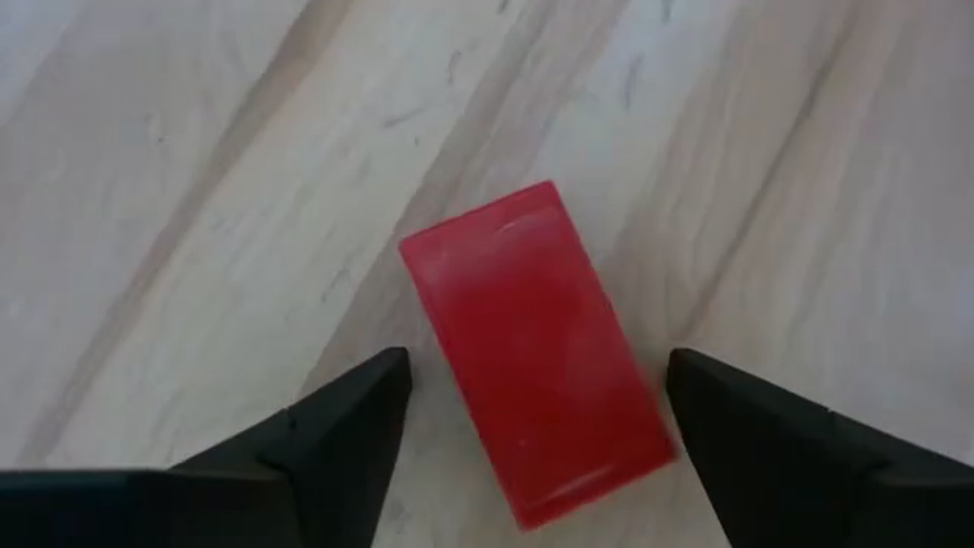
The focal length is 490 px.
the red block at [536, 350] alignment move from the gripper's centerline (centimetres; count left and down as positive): [+0.1, -1.0]
